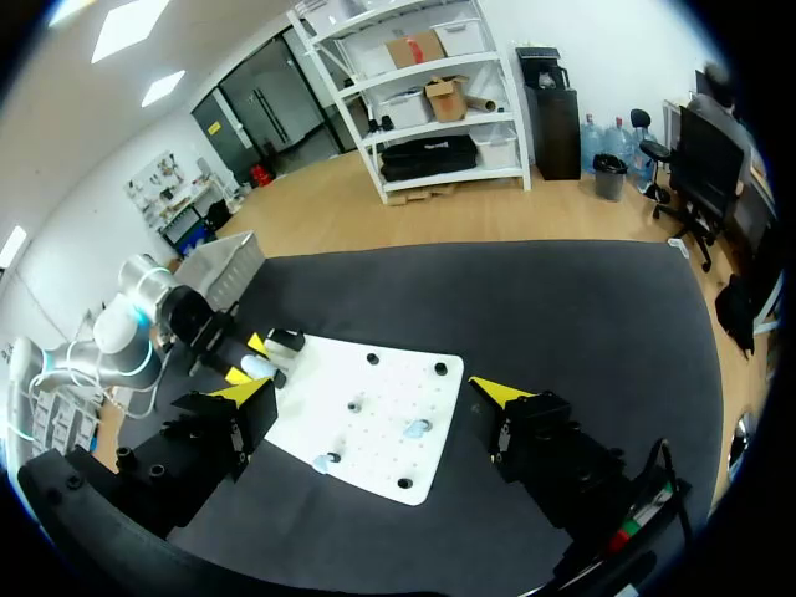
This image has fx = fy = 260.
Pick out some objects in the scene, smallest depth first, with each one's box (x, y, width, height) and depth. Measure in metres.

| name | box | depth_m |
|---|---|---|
| white perforated board | [265, 336, 199, 169] | 0.251 |
| white plastic basket | [174, 231, 91, 79] | 0.472 |
| black cabinet | [525, 86, 56, 94] | 1.184 |
| cardboard box | [425, 76, 43, 46] | 1.198 |
| white metal shelf | [363, 109, 151, 38] | 1.297 |
| white storage bin | [379, 88, 54, 41] | 1.372 |
| white storage bin | [470, 124, 49, 45] | 1.453 |
| white metal shelf | [383, 165, 141, 28] | 1.658 |
| black case | [381, 136, 97, 46] | 1.754 |

